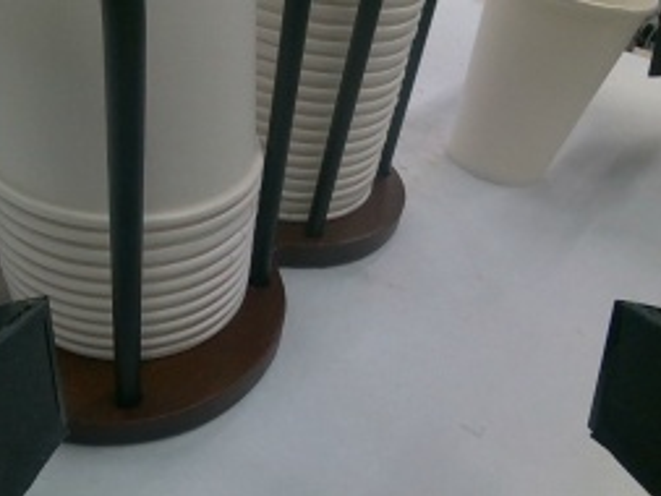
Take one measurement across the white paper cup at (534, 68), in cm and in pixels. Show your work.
Actual size ≈ 6.0 cm
Edge pixels: (479, 32), (586, 102)
Apparent size = sqrt((586 - 479)^2 + (102 - 32)^2) = 128 px
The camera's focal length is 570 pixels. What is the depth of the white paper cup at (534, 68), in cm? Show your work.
Distance = focal length * actual size / apparent size = 570 * 6.0 / 128 = 26.7 cm
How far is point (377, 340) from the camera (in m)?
0.199
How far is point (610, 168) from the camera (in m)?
0.330
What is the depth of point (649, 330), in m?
0.084
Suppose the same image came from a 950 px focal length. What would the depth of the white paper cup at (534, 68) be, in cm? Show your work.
Distance = focal length * actual size / apparent size = 950 * 6.0 / 128 = 44.5 cm
